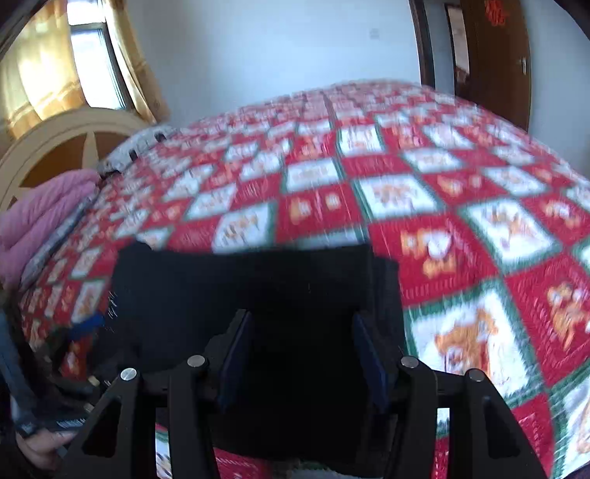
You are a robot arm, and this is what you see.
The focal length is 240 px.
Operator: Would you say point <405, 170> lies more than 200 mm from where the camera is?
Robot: yes
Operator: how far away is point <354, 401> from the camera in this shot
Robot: Around 94 mm.
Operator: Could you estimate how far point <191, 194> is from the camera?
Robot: Around 424 mm.
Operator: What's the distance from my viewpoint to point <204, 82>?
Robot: Looks like 1855 mm.
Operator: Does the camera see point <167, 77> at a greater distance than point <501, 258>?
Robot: yes
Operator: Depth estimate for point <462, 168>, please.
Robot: It's 268 mm away.
